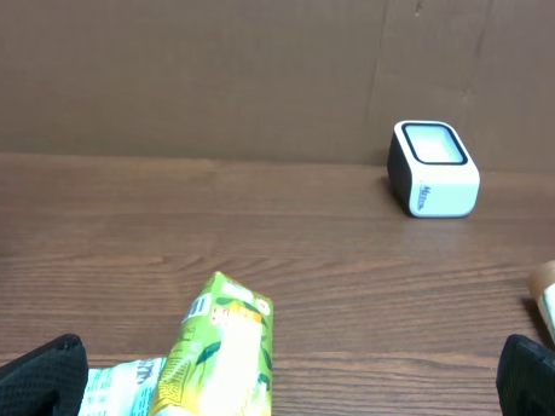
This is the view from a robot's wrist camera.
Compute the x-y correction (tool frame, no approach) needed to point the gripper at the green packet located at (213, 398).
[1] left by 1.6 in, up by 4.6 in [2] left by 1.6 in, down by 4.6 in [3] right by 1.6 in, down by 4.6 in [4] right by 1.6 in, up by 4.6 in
2
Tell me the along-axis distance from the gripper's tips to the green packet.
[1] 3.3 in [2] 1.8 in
1
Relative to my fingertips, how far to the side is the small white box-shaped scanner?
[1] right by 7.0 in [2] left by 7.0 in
1
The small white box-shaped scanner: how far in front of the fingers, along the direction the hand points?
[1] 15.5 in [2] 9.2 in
1
